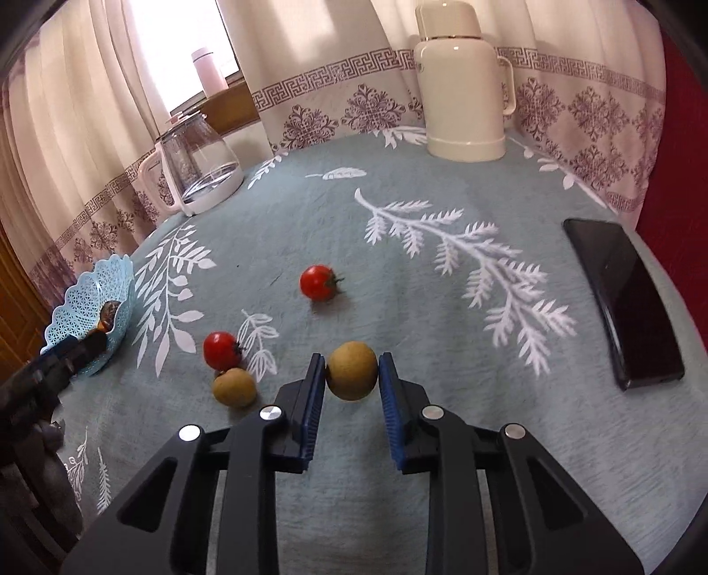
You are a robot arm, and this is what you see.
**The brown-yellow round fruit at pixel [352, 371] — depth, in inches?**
It's 4.3in away.

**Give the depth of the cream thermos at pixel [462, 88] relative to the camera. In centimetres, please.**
Estimated at 25.5cm.

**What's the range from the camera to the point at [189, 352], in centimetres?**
The camera is 20.8cm from the point at [189, 352].

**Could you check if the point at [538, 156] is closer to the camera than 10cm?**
no

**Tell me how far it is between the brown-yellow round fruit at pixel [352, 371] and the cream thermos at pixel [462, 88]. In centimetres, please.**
35.7cm

